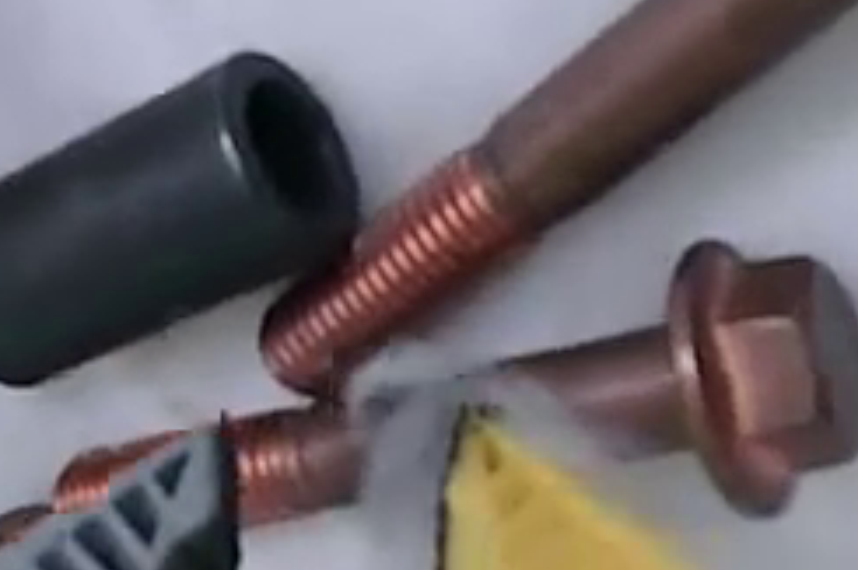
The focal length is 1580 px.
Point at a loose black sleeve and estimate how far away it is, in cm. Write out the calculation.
Position in the image: (138, 222)
Edge pixels: (90, 131), (184, 318)
Span in the image = √((184 − 90)² + (318 − 131)²) = 209 px
Real span ≈ 1.8 cm
Depth = focal length × real span ÷ span in the image = 1580 × 1.8 ÷ 209 = 13.6 cm
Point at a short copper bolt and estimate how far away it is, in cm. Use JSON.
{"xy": [726, 375], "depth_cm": 11.8}
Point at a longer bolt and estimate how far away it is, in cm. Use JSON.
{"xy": [726, 22], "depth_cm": 11.2}
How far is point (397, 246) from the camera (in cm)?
13.1
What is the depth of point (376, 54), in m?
0.136
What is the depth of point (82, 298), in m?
0.136
